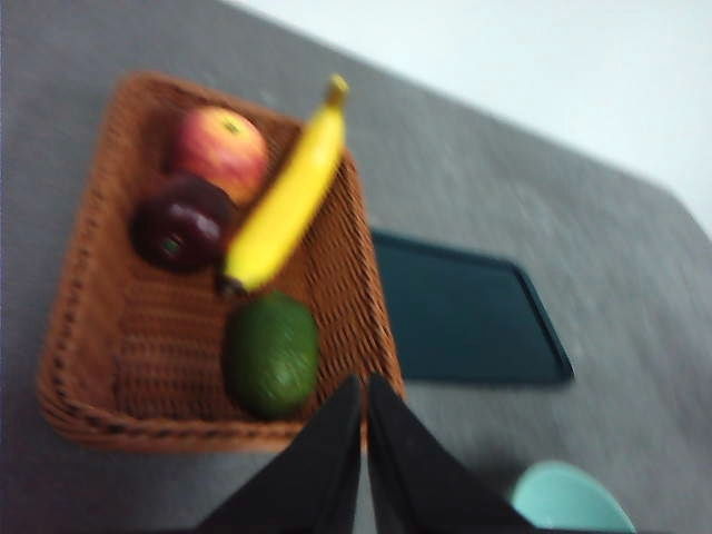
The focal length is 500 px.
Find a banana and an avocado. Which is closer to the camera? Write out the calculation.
Banana: pixel (284, 195), depth: about 38.7 cm
Avocado: pixel (269, 354), depth: about 29.6 cm
Compare the depths: 29.6 < 38.7
Answer: avocado
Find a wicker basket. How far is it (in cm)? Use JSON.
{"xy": [78, 379], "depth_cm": 24.3}
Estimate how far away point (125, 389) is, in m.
0.295
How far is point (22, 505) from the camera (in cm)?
24.4
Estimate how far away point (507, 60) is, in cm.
79.4
